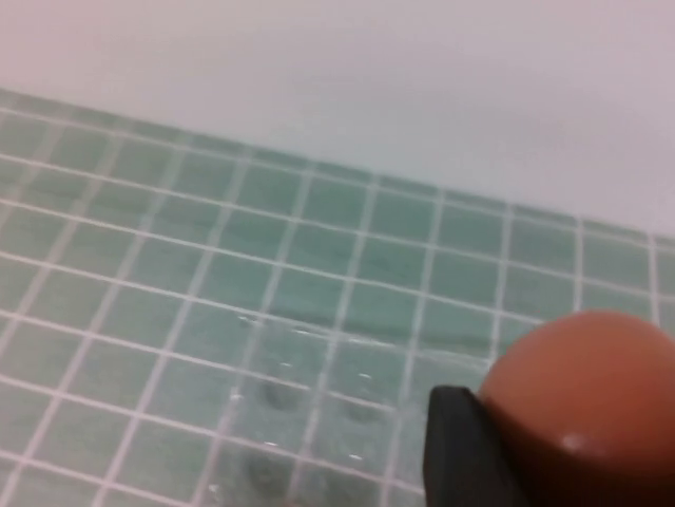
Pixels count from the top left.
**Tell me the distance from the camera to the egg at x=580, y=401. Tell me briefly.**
102 millimetres.

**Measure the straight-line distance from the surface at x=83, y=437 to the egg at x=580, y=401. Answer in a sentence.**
It's about 308 millimetres.

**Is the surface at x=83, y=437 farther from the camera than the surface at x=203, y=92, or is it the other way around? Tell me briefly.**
The surface at x=203, y=92, by depth.

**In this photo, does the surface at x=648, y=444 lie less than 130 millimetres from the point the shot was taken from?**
Yes

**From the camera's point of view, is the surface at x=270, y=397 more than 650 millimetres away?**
No

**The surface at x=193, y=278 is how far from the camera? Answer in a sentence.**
The depth is 405 millimetres.

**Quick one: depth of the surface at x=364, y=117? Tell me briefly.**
Roughly 418 millimetres from the viewpoint.

